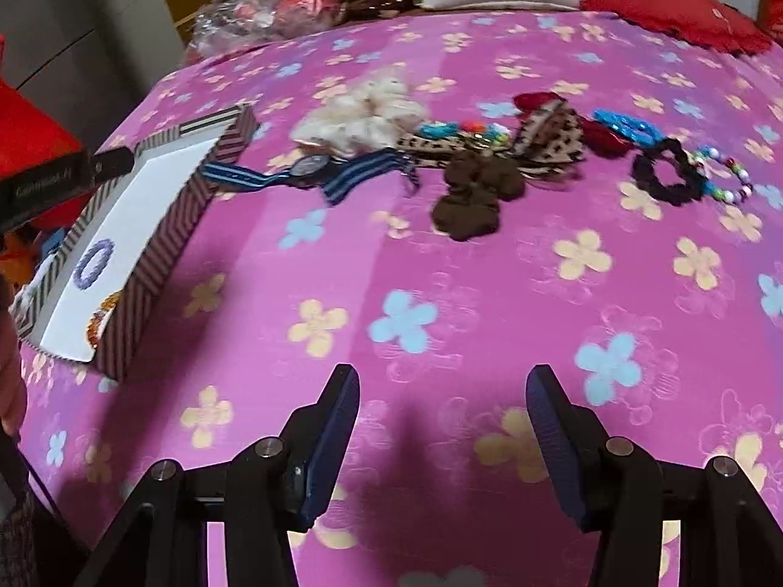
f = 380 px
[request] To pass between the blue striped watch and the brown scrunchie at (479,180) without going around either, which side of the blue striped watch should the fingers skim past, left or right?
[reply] Right
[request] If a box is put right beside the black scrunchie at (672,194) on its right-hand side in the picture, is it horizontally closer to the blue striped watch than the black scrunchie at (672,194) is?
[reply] No
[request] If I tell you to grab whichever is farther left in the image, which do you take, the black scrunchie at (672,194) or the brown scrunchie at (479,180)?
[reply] The brown scrunchie
